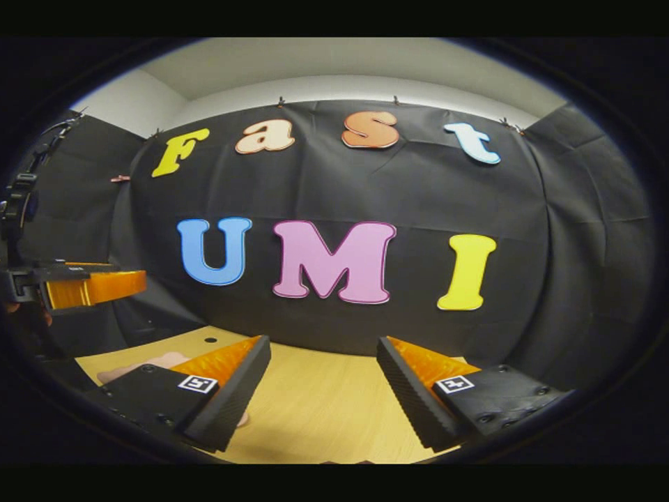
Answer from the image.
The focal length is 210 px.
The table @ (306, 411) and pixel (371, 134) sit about 961 millimetres from each other.
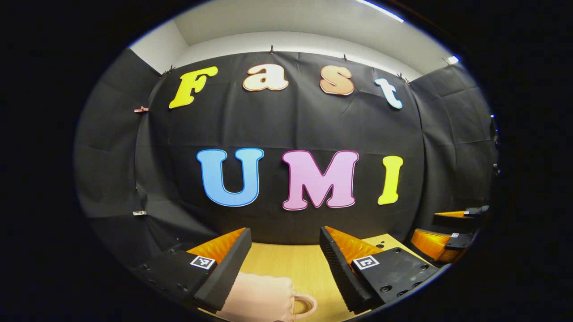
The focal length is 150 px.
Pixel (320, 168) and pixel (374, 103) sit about 517 millimetres from each other.
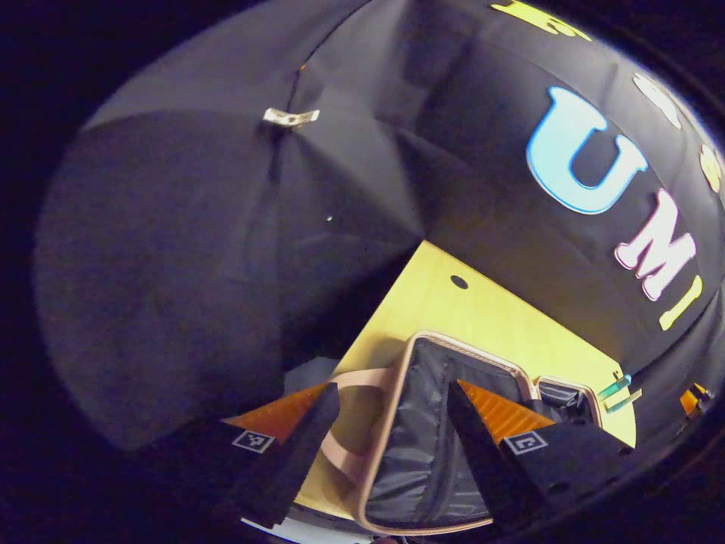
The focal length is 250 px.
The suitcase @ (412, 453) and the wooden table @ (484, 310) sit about 466 millimetres from each other.
